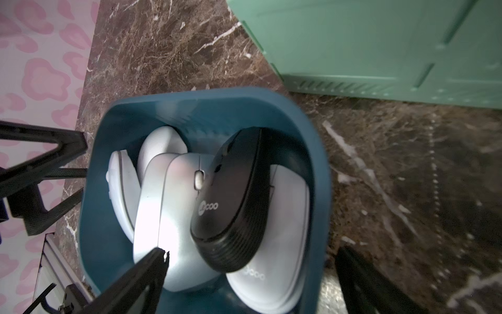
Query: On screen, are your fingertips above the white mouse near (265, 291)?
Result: Yes.
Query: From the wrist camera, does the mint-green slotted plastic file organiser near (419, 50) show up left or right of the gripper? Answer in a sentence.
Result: To reach the mint-green slotted plastic file organiser near (419, 50), the hand has to go right.
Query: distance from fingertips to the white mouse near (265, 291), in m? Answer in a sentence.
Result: From the end effector fingertips to the white mouse near (265, 291) it is 0.018 metres.
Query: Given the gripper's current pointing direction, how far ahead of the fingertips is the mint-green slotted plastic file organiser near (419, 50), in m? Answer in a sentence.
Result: Counting only the direction the gripper points, the mint-green slotted plastic file organiser near (419, 50) is ahead of the jaw tips by 0.021 metres.
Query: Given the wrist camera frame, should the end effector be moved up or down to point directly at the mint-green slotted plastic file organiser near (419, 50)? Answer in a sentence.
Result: In this camera frame, the fingers aim at the mint-green slotted plastic file organiser near (419, 50) once they move up.
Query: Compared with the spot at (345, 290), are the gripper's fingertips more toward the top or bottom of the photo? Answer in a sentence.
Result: The gripper's fingertips are nearer the top of the photo than the spot at (345, 290).
